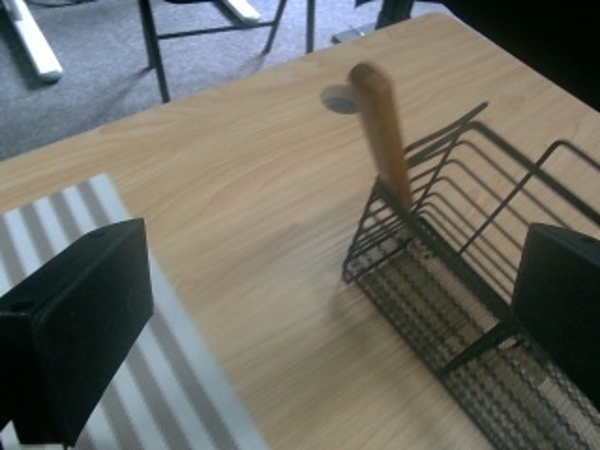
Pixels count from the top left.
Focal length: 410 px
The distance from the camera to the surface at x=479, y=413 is 26.4 cm.
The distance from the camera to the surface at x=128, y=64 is 138.4 cm.
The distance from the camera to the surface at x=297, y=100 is 42.8 cm.
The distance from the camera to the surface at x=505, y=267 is 32.9 cm.
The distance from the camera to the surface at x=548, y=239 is 8.2 cm.
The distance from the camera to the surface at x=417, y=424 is 25.9 cm.
